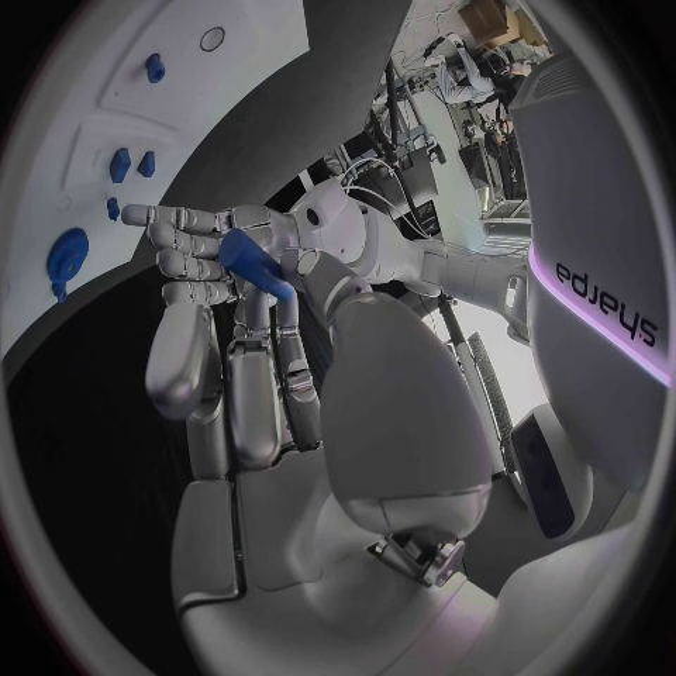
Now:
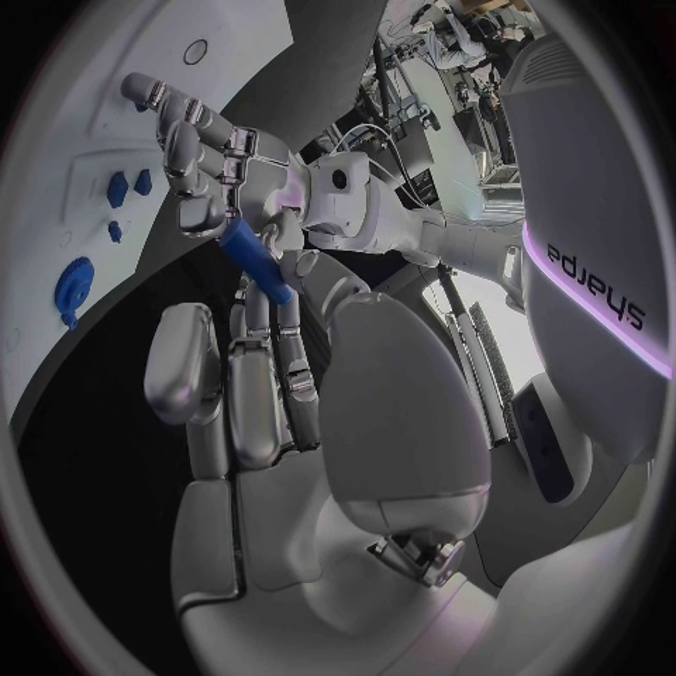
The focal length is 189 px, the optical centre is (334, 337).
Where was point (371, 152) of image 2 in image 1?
[378, 179]
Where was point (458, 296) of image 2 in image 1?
[458, 325]
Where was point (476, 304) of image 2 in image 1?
[476, 334]
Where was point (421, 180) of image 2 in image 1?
[424, 212]
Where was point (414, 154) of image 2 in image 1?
[420, 184]
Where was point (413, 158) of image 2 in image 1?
[418, 188]
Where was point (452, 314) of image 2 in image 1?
[451, 343]
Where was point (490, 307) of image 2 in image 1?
[490, 339]
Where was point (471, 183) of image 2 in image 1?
[472, 217]
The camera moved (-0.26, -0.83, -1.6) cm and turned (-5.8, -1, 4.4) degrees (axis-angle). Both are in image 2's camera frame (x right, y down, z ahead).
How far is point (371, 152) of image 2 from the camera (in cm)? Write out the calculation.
Same point in image 1: (378, 179)
Lens distortion: too large to triangulate
Depth by eye ≈ 120.4 cm
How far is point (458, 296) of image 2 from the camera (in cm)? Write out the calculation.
Same point in image 1: (458, 325)
Lens distortion: too large to triangulate
Depth by eye ≈ 58.2 cm
